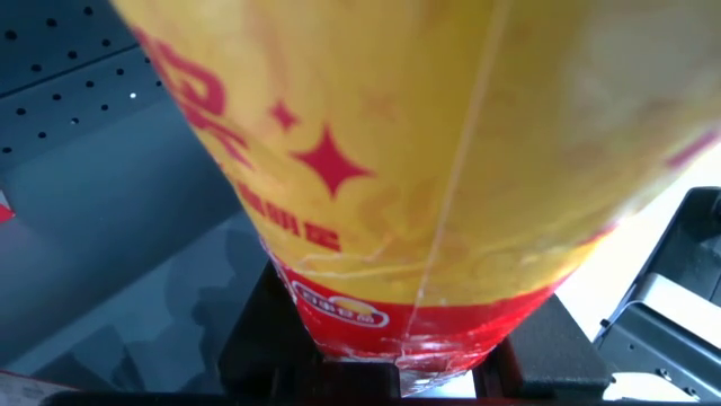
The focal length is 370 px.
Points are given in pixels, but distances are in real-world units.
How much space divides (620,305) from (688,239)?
0.150m

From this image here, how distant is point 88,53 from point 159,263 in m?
0.173

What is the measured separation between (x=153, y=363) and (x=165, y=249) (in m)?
0.075

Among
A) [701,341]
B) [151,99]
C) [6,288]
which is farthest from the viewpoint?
[701,341]

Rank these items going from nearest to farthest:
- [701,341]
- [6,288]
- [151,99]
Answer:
[6,288] → [151,99] → [701,341]

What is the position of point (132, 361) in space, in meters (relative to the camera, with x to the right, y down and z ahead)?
(-0.134, 0.091, 0.214)

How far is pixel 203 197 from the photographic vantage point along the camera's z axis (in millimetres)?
279

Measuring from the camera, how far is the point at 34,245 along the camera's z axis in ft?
0.796

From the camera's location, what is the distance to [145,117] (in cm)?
31.9

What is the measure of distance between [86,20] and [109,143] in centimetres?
9.0

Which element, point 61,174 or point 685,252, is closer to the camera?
point 61,174

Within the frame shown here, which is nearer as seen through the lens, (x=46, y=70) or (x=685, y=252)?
(x=46, y=70)

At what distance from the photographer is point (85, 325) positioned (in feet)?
0.724

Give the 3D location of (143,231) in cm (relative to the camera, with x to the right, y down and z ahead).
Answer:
(-15.3, 1.7, 25.8)

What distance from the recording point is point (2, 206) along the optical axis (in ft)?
0.800

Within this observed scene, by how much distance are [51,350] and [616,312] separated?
1.929 ft

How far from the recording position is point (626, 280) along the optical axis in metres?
0.501

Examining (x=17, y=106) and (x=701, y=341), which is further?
(x=701, y=341)

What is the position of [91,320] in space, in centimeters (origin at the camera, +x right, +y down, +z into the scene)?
(-16.4, 6.9, 22.2)

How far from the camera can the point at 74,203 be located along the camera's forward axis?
26.4cm

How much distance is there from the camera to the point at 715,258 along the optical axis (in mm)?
495

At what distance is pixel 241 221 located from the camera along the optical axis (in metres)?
0.272

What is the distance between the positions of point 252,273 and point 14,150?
20.6 cm
